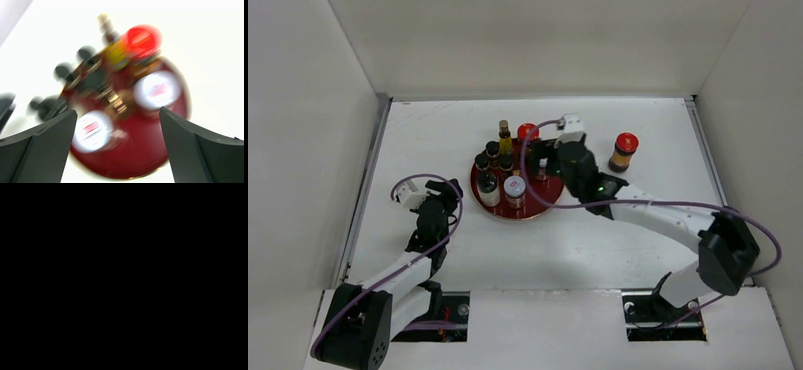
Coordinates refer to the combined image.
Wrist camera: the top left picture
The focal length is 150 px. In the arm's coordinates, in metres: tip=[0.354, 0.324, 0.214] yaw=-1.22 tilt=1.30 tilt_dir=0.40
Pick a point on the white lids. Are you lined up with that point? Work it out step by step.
White lids: at (92, 130)
Where the gripper would land if lowered straight down: (137, 137)
Error right in the image ~ -0.065 m
Error up in the image ~ 0.002 m
Image right, in the arm's axes = (cos(yaw), sin(yaw)) = (cos(-1.22), sin(-1.22)) = (0.344, -0.939)
Image up, in the arm's axes = (-sin(yaw), cos(yaw)) = (0.939, 0.344)
Move = error right * image right + error up * image up = -0.065 * (0.344, -0.939) + 0.002 * (0.939, 0.344) = (-0.020, 0.062) m
Target = tip + move = (0.354, 0.324) + (-0.020, 0.062) = (0.334, 0.386) m
Length of the move = sqrt((-0.020)**2 + 0.062**2) = 0.065 m
Lined up (within 0.02 m)? 0.065 >= 0.02, so no
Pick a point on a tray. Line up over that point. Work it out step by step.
Tray: at (148, 152)
Where the gripper would land if lowered straight down: (137, 137)
Error right in the image ~ 0.020 m
Error up in the image ~ -0.032 m
Image right, in the arm's axes = (cos(yaw), sin(yaw)) = (cos(-1.22), sin(-1.22)) = (0.344, -0.939)
Image up, in the arm's axes = (-sin(yaw), cos(yaw)) = (0.939, 0.344)
Move = error right * image right + error up * image up = 0.020 * (0.344, -0.939) + (-0.032) * (0.939, 0.344) = (-0.023, -0.030) m
Target = tip + move = (0.354, 0.324) + (-0.023, -0.030) = (0.331, 0.294) m
Length of the move = sqrt((-0.023)**2 + (-0.030)**2) = 0.038 m
Lined up before the move (within 0.02 m)? 0.038 >= 0.02, so no
